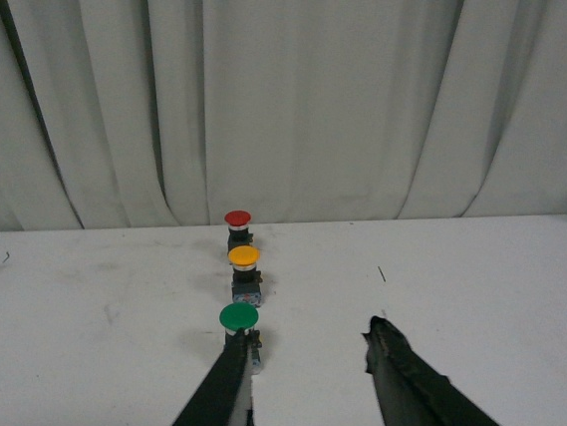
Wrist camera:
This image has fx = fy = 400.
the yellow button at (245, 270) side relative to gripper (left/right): left
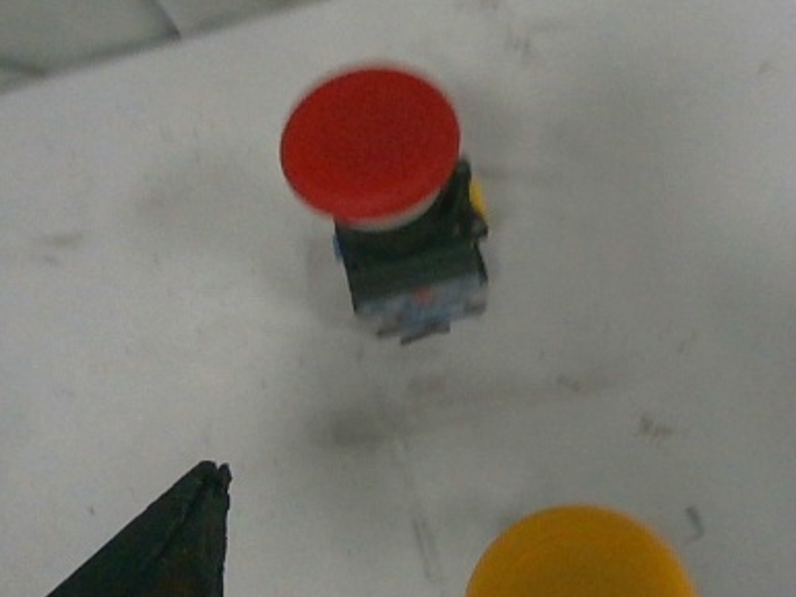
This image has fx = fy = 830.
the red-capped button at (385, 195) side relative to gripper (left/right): left
